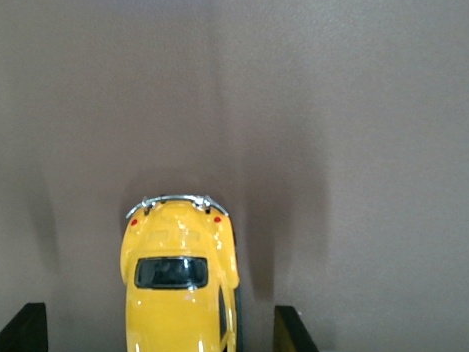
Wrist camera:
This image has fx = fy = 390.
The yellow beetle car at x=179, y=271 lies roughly 4.2 centimetres from the fingertips.
